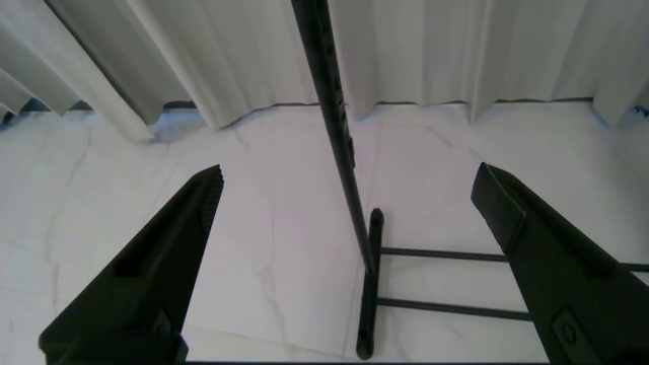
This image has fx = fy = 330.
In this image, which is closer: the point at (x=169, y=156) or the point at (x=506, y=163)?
The point at (x=506, y=163)

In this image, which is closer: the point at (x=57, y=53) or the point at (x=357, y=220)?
The point at (x=357, y=220)

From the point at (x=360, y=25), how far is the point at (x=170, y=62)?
About 624 mm

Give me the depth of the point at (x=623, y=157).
About 951 mm

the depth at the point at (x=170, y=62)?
About 1086 mm

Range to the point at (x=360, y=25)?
About 1018 mm

